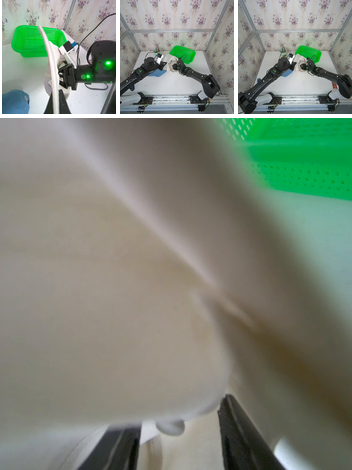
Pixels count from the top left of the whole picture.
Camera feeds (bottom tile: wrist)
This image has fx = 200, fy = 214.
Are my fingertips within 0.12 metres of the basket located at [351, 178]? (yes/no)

no

